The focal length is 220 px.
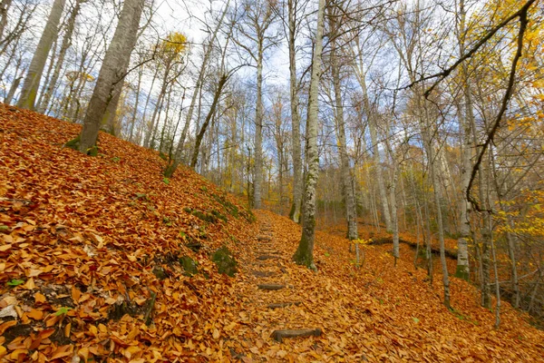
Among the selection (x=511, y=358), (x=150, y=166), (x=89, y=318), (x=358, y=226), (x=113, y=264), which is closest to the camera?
(x=89, y=318)

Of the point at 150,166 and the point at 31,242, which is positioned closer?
the point at 31,242

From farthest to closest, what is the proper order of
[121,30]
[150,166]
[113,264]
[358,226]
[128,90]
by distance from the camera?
[128,90]
[358,226]
[150,166]
[121,30]
[113,264]

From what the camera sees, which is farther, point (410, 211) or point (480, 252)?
point (410, 211)

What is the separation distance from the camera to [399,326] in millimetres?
3764

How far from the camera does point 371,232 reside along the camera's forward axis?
16547 millimetres

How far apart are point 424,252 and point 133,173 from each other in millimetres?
14756

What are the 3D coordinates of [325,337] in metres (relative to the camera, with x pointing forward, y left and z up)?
(3.02, -0.75, -2.16)

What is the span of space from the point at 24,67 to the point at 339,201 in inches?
1265

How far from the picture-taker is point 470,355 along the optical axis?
11.2ft

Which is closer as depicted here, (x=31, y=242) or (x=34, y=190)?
(x=31, y=242)

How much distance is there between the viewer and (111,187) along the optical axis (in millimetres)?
4293

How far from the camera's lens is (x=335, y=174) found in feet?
94.9

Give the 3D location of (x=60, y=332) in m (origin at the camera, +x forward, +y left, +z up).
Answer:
(1.75, 1.70, -1.21)

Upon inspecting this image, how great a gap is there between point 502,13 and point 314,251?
7287 millimetres

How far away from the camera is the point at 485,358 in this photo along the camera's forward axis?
3.39 m

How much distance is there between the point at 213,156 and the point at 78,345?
30498 millimetres

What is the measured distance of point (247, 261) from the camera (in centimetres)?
551

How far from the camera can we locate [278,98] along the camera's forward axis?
874 inches

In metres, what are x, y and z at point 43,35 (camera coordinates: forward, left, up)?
(7.84, 8.22, 5.25)

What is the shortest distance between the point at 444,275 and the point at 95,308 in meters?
7.96

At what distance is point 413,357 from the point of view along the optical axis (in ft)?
9.66

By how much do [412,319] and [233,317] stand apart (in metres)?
3.64
